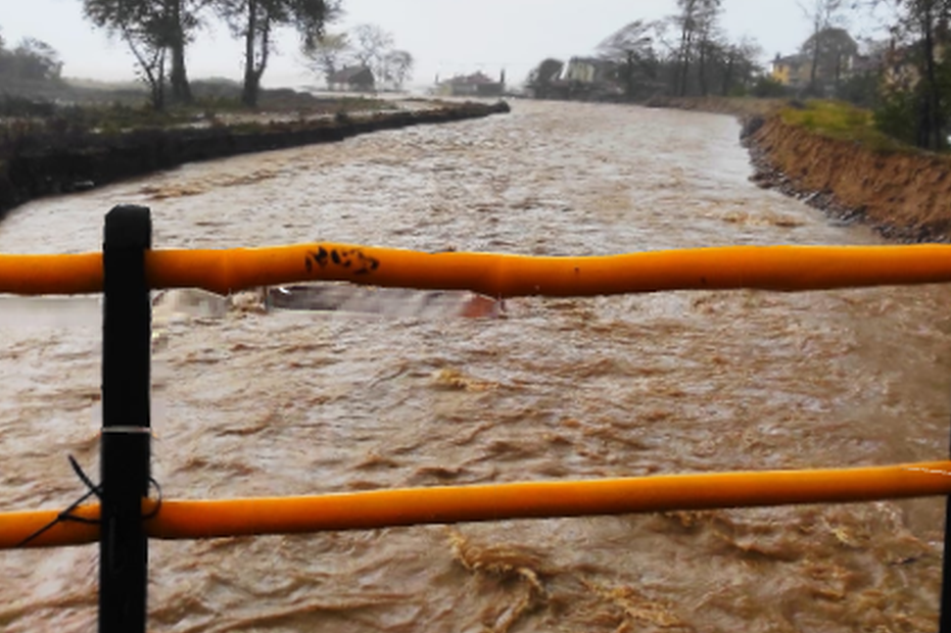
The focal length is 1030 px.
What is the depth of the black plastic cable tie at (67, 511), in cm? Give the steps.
Opposite edges: (70, 453), (16, 548)
True span: about 16.0 cm
Apparent span = sqrt((70 - 16)^2 + (548 - 453)^2) = 109 px
Distance = focal length * true span / apparent span = 1030 * 16.0 / 109 = 151.2 cm
